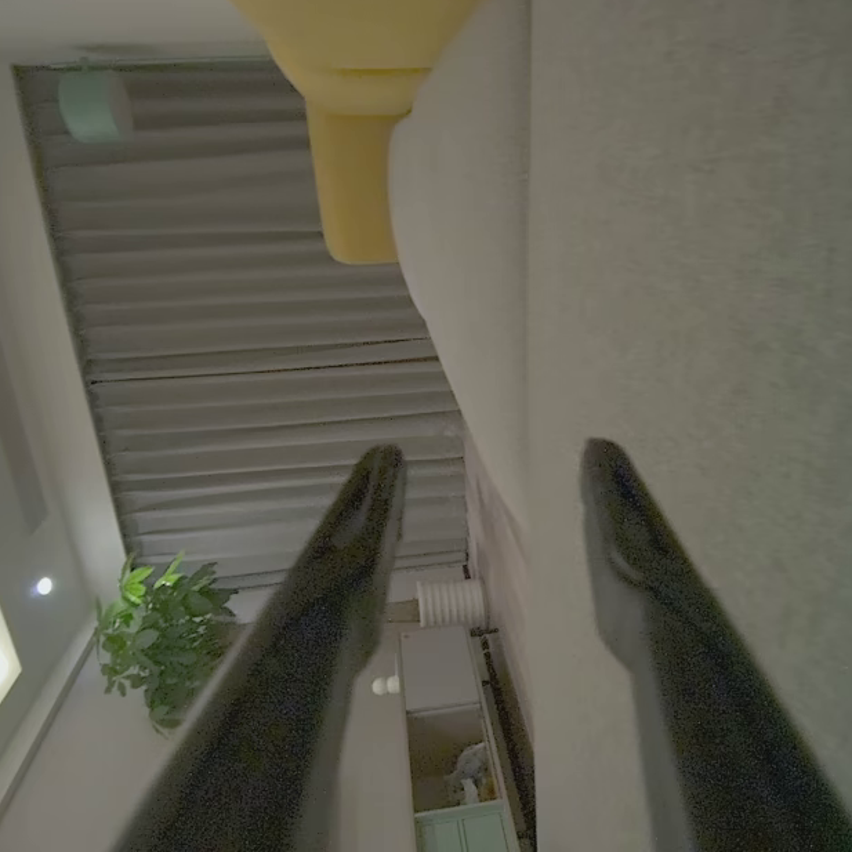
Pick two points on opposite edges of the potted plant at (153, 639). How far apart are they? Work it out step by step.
True span ~ 70.2 cm
Endpoints: (120, 692), (199, 567)
Span in the image = sqrt((199 - 120)**2 + (692 - 567)**2) = 148 px
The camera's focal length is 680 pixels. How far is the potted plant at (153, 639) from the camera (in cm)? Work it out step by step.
Depth = focal length * true span / span in the image = 680 * 70.2 / 148 = 322.5 cm
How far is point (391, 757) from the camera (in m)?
2.995
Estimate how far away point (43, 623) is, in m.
3.564
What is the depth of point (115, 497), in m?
3.898
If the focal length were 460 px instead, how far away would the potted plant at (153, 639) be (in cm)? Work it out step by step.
Depth = focal length * true span / span in the image = 460 * 70.2 / 148 = 218.2 cm
